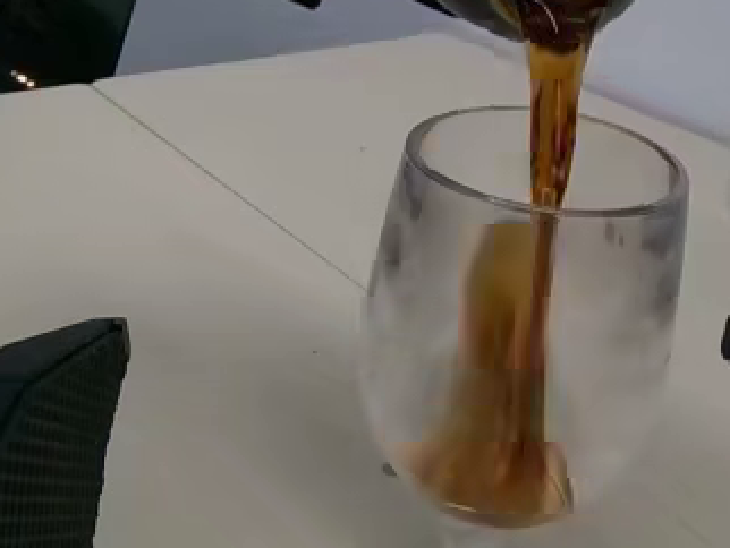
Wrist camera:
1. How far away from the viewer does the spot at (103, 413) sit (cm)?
Around 9.5 cm.
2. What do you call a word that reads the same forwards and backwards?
A word that reads the same in both directions is called a palindrome.
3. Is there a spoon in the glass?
No, there's no spoon in it.
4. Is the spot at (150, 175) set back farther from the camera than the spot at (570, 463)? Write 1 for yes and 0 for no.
1
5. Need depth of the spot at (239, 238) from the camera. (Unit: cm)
Roughly 49.1 cm from the viewpoint.
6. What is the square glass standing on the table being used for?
The glass is round, not square; liquid is being poured into it.
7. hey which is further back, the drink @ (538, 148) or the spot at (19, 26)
My answer is the spot at (19, 26).
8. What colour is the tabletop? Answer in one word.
White
